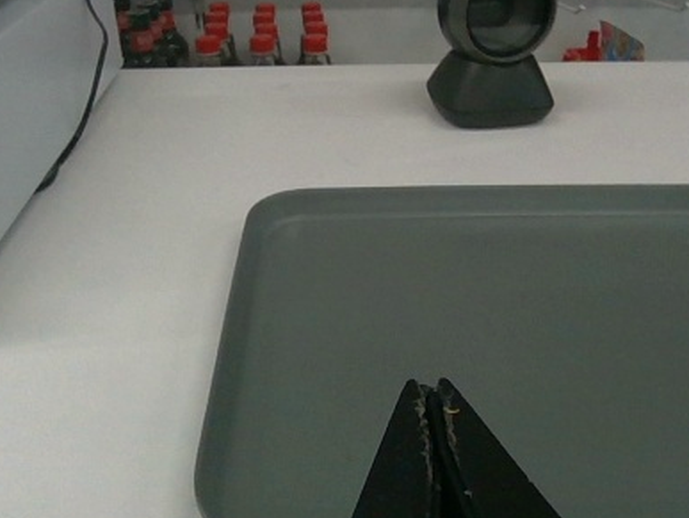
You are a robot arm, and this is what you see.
how far between the silver tray @ [577, 353] and the point at [454, 234]
0.119 meters.

What's the spatial distance between the point at [488, 139] and the point at [186, 287]?
0.286 meters.

Does the point at [186, 287] appear deeper in the image than the silver tray @ [577, 353]?
Yes.

Where along the depth axis is the point at [454, 234], counting from the camera?
0.434 meters.

does the point at [672, 511] sit closer to the lens than the point at [488, 139] does
Yes.

